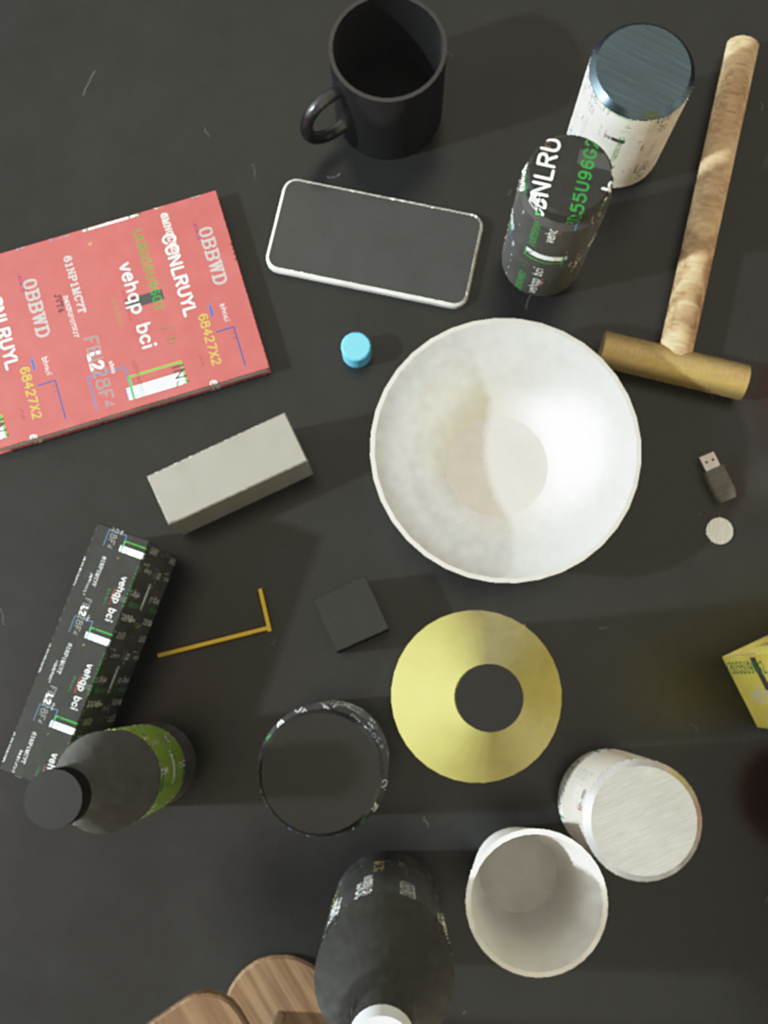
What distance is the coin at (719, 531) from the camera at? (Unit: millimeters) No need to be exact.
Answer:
789 mm
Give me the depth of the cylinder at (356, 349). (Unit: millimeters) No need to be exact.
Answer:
795 mm
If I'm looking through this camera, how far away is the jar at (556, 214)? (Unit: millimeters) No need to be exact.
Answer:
682 mm
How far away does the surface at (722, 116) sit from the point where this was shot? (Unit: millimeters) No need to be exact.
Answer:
818 mm
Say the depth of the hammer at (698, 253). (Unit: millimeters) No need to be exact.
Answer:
799 mm
